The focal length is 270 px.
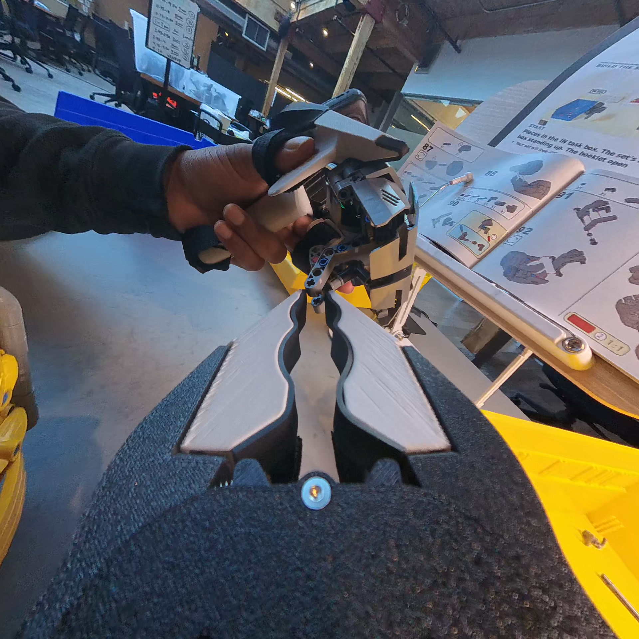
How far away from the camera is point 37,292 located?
23.4cm

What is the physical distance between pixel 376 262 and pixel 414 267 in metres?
0.222

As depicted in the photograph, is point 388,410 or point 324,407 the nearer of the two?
point 388,410

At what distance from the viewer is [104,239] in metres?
0.337

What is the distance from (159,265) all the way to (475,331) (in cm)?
267.8

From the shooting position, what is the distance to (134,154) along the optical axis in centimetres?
19.5

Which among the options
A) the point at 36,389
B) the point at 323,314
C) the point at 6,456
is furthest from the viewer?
the point at 323,314

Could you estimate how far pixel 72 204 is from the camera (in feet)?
0.663

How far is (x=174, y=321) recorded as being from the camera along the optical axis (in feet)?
0.906

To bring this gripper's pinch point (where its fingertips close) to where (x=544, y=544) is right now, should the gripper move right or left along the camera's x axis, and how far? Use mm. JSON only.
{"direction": "right", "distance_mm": 41}

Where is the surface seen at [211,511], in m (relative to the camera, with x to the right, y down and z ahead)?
(-0.020, 0.035, 0.049)

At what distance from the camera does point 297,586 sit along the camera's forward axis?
0.041 meters

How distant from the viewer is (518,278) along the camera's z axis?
0.228m

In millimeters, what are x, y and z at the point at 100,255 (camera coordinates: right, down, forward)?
(-253, -74, 309)

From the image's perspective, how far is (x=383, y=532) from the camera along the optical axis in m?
0.046

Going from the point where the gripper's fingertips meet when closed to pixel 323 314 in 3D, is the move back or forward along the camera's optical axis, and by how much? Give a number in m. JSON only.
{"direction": "forward", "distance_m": 0.268}

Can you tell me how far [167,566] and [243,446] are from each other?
0.94 inches

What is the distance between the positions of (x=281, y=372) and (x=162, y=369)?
0.620 ft

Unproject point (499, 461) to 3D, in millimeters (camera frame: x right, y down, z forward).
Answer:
(41, 32, 61)

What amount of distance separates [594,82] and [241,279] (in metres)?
0.446

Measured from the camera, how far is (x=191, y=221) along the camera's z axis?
21.1 cm

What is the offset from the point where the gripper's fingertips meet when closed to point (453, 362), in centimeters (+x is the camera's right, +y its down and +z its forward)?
(24.1, 9.2, 32.9)

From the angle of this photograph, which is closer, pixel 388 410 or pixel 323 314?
pixel 388 410

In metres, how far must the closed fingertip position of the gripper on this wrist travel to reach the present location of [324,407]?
0.156

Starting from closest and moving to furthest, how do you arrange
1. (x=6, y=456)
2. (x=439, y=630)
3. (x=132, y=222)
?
1. (x=439, y=630)
2. (x=6, y=456)
3. (x=132, y=222)

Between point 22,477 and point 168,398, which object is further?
point 22,477

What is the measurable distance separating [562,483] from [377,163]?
330mm
